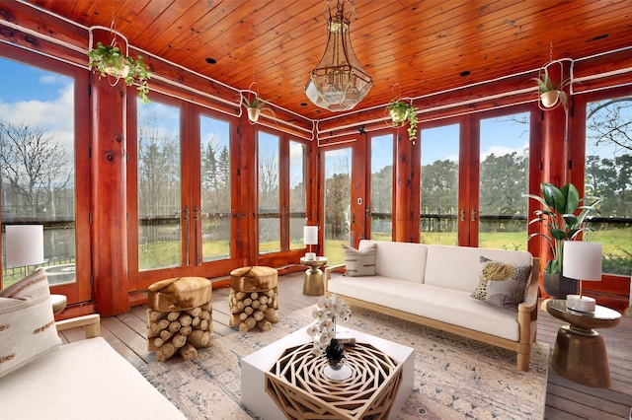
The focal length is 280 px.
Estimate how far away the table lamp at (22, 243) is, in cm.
206.4
